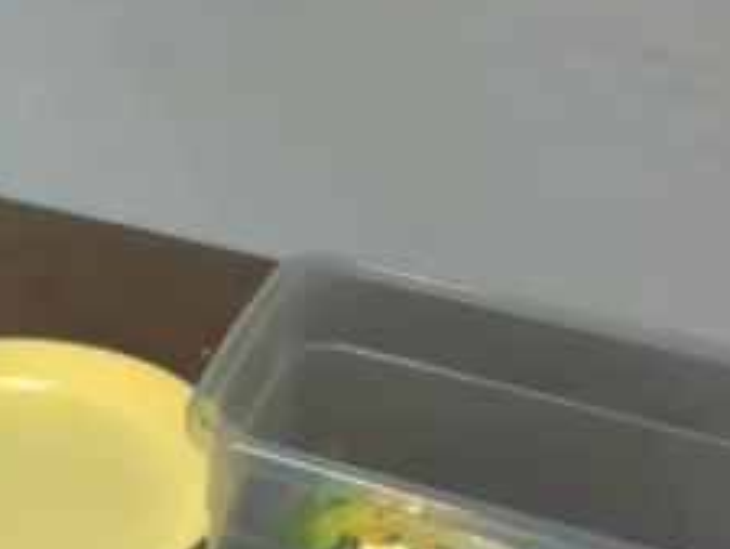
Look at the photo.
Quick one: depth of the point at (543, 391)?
380 mm.

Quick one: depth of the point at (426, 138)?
602 mm.

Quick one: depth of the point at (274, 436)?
348 mm.

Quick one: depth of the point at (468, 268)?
626 mm.

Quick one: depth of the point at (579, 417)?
380 mm.

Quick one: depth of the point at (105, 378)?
419 mm.

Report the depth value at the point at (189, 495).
367 mm.

